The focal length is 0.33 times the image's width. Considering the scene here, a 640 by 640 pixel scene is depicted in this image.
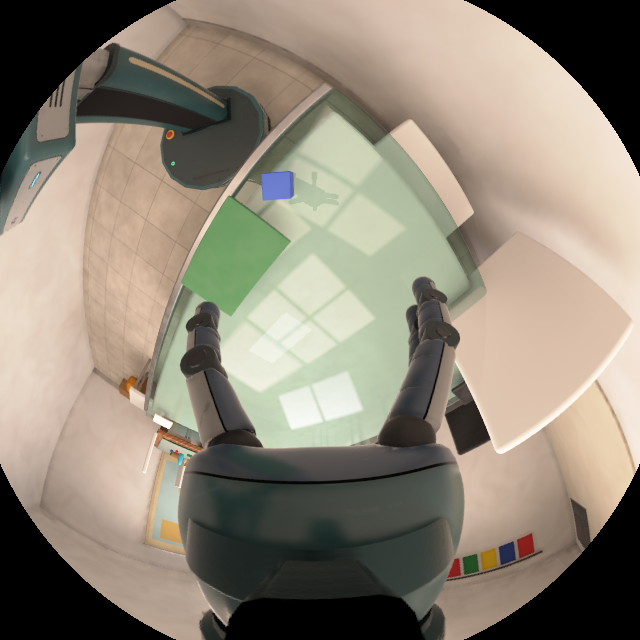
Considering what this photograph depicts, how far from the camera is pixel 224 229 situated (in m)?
0.33

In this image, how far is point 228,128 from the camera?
1.847 ft

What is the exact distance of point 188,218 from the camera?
1004mm

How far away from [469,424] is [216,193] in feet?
7.49

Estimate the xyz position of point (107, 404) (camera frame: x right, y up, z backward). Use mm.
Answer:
(-3363, -1337, -1927)

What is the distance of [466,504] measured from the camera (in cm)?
133.2

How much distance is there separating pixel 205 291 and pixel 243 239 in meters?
0.15

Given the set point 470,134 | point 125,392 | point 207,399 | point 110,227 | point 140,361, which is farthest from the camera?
point 125,392

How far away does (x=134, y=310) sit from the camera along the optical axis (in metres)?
1.39

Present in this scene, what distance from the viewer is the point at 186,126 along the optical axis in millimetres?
462

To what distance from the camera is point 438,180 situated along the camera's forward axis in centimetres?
54.4

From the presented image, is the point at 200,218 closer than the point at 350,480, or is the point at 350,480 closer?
the point at 350,480

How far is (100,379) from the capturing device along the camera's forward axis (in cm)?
202.1

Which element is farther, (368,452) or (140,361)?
(140,361)

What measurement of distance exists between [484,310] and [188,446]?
2.49 m

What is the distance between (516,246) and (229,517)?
0.71 metres

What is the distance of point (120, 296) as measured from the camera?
129.1cm

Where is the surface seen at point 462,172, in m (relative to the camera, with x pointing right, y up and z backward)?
(0.567, 0.586, -0.559)

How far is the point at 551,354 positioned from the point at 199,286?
0.74 m

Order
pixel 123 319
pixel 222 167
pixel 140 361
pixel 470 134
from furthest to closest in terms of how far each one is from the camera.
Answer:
1. pixel 140 361
2. pixel 123 319
3. pixel 222 167
4. pixel 470 134

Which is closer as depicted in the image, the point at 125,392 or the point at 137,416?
the point at 125,392

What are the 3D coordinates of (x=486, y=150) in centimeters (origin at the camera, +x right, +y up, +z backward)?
(49.5, 50.3, -33.8)

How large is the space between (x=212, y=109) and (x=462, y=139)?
859 mm
